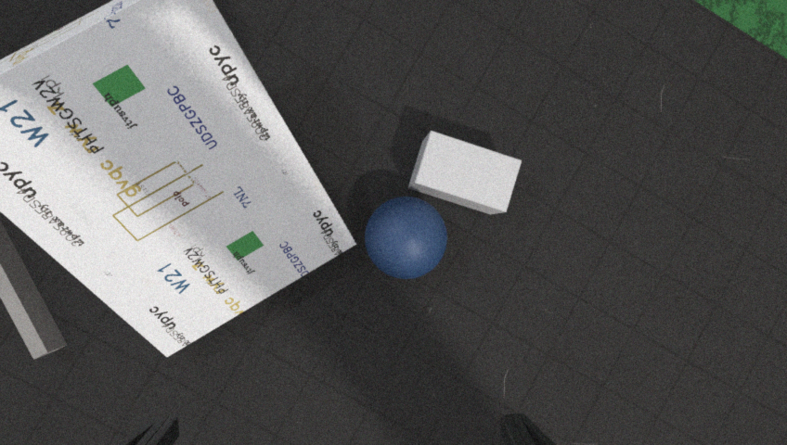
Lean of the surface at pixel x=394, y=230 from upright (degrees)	67 degrees
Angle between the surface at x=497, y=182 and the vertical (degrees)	90 degrees
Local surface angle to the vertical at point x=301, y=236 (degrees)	52 degrees
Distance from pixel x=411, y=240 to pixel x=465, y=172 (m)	0.061 m
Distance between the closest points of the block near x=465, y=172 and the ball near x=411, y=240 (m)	0.008 m
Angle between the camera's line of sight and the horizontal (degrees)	85 degrees
